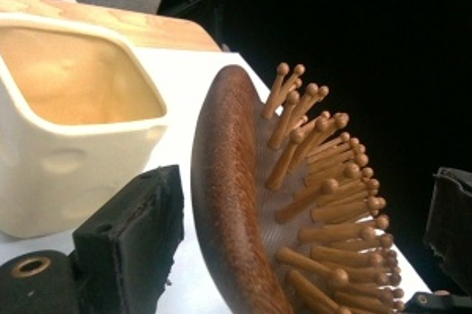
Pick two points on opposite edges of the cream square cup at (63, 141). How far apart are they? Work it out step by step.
True size ≈ 12.8 cm
Edge pixels: (57, 231), (72, 22)
Size in pixels = √((72 − 57)² + (231 − 22)²) = 210 px
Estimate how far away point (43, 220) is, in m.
0.201
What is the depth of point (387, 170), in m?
1.156
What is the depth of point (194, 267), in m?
0.277
